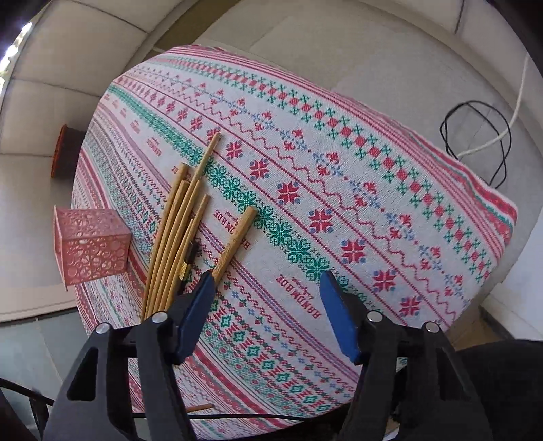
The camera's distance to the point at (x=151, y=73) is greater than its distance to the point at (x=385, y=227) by 106 millimeters.
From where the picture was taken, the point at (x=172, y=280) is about 188 millimeters away.
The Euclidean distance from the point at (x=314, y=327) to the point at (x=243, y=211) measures 99 millimeters.
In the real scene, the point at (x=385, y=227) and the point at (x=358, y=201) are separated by 23 millimeters, point to point.
